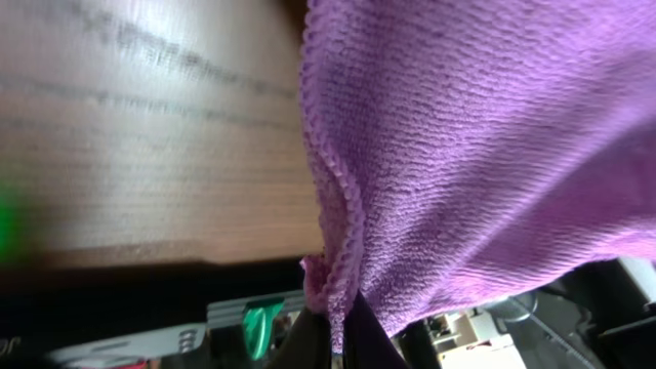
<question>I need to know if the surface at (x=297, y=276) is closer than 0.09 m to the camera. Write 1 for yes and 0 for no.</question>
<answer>0</answer>
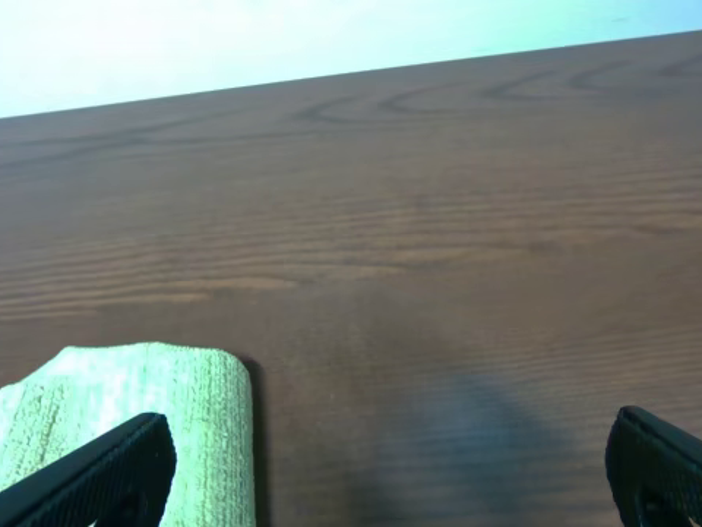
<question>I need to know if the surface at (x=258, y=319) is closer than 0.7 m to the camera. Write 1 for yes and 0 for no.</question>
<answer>1</answer>
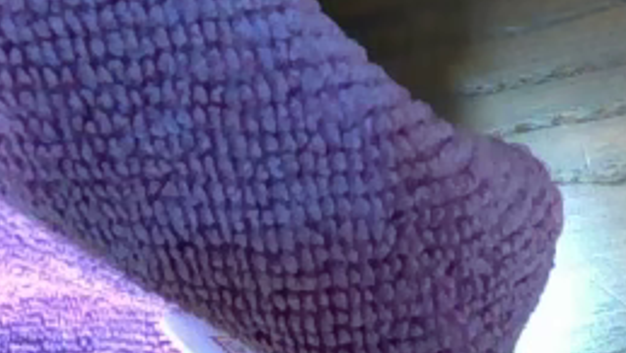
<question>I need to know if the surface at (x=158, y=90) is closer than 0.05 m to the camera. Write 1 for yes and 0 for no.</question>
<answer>0</answer>
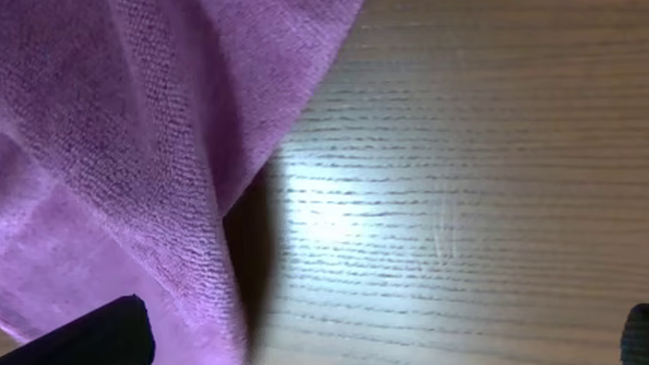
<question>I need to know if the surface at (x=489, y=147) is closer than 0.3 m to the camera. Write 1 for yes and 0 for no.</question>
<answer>1</answer>
